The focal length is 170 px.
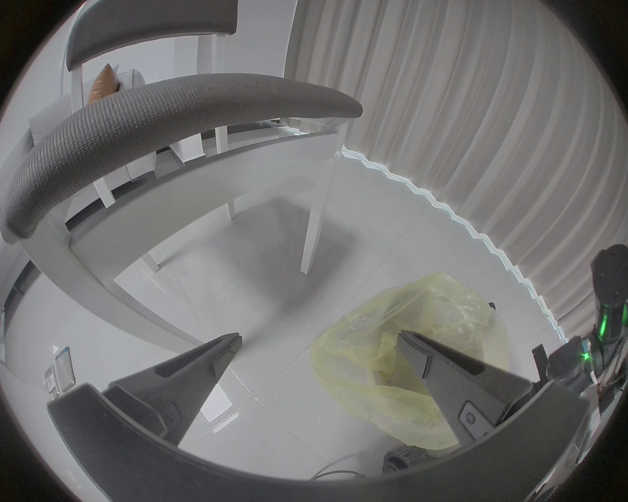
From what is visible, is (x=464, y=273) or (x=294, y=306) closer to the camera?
(x=294, y=306)

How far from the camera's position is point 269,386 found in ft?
1.003

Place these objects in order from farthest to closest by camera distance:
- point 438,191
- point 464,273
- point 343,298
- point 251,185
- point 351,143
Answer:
point 351,143
point 438,191
point 464,273
point 343,298
point 251,185

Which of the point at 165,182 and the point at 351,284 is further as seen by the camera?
the point at 351,284

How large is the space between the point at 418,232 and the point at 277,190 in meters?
0.740

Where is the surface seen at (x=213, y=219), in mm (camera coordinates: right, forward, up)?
(-396, 601, 123)

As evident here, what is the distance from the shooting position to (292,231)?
621 millimetres

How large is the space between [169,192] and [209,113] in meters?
0.052

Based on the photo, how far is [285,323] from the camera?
0.408m

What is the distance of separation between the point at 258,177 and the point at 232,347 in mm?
140

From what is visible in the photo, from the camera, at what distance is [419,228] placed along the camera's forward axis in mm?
796

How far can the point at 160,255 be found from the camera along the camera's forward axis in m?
0.457

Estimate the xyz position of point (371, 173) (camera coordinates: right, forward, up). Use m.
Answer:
(0.433, 1.179, 0.593)

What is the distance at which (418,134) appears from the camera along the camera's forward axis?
925 mm

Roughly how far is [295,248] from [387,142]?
118.8 centimetres

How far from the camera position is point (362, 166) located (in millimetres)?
1228

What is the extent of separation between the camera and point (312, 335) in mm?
399

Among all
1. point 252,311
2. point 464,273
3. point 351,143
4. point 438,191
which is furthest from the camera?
point 351,143

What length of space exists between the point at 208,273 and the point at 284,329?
28.6 cm

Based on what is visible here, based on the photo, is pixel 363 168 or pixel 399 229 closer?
pixel 399 229

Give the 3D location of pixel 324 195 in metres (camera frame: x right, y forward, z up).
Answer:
(0.019, 0.311, 0.105)

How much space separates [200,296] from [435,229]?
3.645 feet

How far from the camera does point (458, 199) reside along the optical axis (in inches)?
37.19
